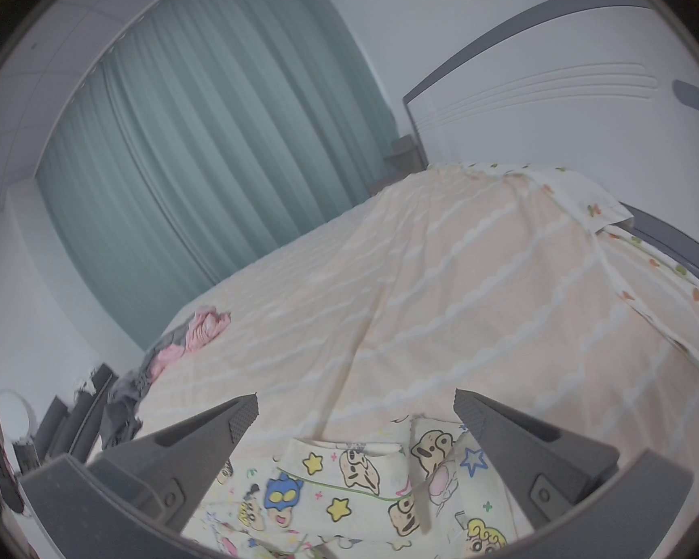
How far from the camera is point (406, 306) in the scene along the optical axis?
0.315 meters

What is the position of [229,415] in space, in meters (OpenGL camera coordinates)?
(-0.045, -0.050, -0.062)

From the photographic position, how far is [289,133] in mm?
1172

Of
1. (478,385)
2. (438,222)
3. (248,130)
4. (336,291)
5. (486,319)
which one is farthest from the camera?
(248,130)

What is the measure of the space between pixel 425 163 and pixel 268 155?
0.981 m

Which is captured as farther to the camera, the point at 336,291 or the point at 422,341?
the point at 336,291

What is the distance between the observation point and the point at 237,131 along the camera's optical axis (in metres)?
1.114

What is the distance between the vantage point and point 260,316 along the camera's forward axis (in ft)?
1.840

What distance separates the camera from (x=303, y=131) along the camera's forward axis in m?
1.176

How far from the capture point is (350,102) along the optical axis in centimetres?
114.5

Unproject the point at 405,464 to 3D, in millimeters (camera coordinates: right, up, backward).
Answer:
(44, -142, -123)

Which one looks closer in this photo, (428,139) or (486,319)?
(486,319)

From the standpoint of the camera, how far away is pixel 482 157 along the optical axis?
0.614 metres

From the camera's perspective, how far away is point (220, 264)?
1509 mm

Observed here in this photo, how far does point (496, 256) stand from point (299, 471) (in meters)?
0.355

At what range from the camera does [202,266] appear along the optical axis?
148.1 centimetres

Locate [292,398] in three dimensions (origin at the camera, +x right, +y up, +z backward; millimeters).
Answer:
(-87, -177, -279)

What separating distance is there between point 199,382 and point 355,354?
0.449m

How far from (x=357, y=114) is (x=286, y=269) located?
116.6 centimetres

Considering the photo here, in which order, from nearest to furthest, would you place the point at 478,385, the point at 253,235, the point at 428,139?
the point at 478,385, the point at 428,139, the point at 253,235

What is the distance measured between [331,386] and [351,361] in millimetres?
45

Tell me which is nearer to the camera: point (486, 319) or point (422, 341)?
point (486, 319)

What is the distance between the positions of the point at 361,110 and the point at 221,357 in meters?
1.562
